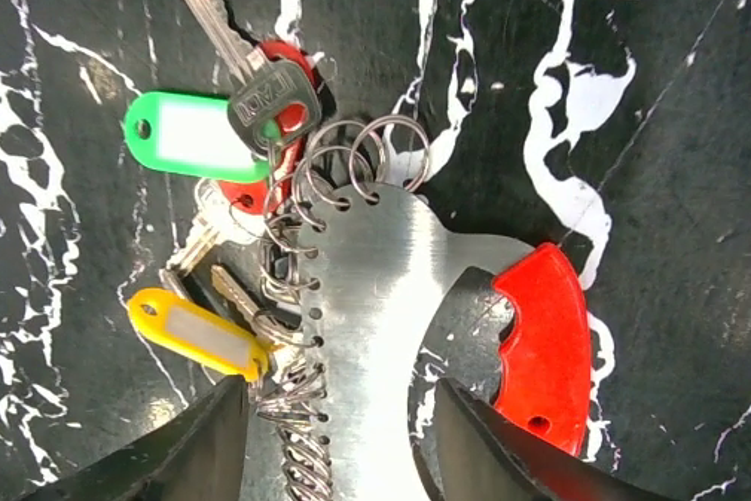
Someone named the side of the red plastic grip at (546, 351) that the green-tagged key at (180, 133) is on and got it right. Which side did they name, left or right?
left

In the camera image, which way should you move to go from the green-tagged key at (180, 133) toward the red plastic grip, left or right?
right

